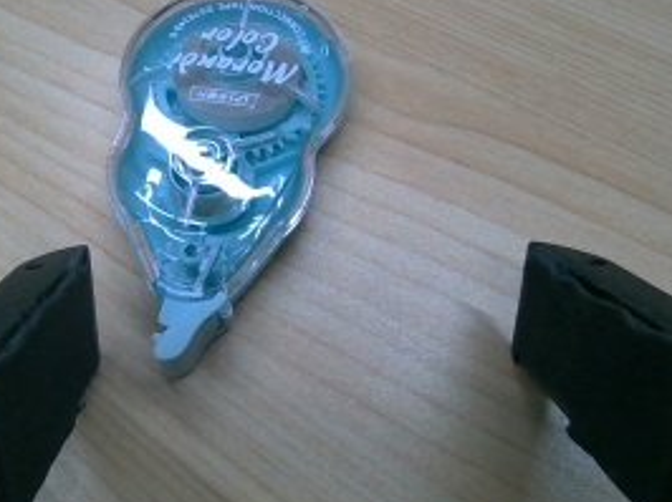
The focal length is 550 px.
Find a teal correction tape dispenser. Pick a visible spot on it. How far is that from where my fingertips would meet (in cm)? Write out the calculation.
Where the fingertips would meet: pixel (300, 266), depth ≈ 11.2 cm
Teal correction tape dispenser: pixel (228, 170), depth ≈ 11.0 cm
Forward = object depth − fingertip depth = 11.0 − 11.2 = -0.2 cm
Right of the fingertips ≈ -1.4 cm
Down from the fingertips ≈ -1.9 cm
Total distance = √(forward² + right² + down²) = √((-0.2)² + (-1.4)² + (-1.9)²) = 2.4 cm
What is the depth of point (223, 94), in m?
0.116
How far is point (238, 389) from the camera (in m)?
0.100
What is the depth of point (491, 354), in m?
0.103
